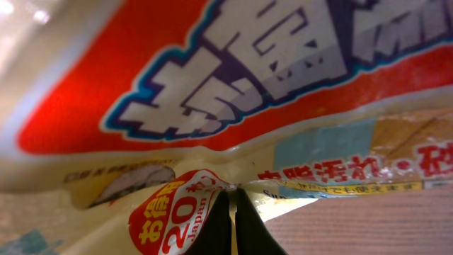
what move, relative to the hand itself, reaches the packet at (276,98)
(Unit: centimetres) Just the number. Positive means right and up and forward. Answer: 1.8, 4.7, 0.3
